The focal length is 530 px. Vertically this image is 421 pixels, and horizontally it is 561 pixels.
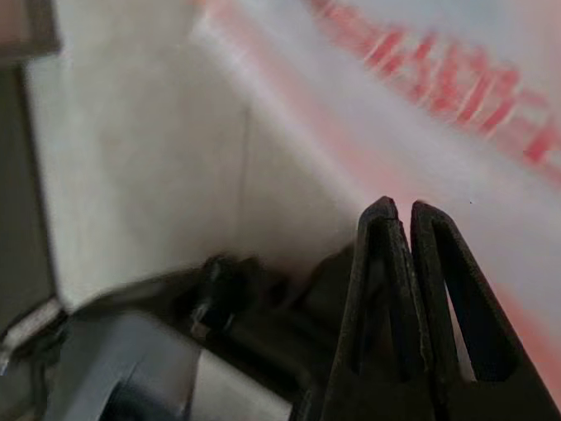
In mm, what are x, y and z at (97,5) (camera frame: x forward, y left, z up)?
(685, 213, 242)

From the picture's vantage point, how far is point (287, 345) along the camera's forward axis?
0.41 metres

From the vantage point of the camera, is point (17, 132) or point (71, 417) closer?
point (71, 417)

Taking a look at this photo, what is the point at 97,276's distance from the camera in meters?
0.94

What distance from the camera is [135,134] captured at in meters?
0.74

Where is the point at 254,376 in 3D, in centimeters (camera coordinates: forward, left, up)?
(39.6, 1.9, -12.3)

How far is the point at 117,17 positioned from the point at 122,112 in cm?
11.9

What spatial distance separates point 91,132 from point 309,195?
0.36 m

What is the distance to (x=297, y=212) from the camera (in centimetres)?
62.7

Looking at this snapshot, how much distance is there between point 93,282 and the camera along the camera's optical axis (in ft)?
3.14

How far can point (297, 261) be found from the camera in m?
0.66

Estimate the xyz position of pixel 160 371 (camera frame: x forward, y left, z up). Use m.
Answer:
(0.459, 0.098, -0.135)

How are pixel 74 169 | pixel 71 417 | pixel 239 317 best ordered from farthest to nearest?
pixel 74 169 → pixel 71 417 → pixel 239 317

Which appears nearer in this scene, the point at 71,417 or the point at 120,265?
the point at 71,417

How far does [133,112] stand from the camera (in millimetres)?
727

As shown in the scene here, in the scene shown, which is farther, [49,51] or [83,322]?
[49,51]

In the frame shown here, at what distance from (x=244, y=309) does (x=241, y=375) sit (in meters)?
0.06

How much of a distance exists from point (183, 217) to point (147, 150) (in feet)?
0.32

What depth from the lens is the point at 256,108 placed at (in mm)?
606

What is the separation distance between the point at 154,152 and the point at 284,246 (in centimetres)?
21.7

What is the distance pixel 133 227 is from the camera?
0.83 metres

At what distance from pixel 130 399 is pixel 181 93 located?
34.9 centimetres

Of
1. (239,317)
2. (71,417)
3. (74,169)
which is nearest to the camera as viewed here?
(239,317)
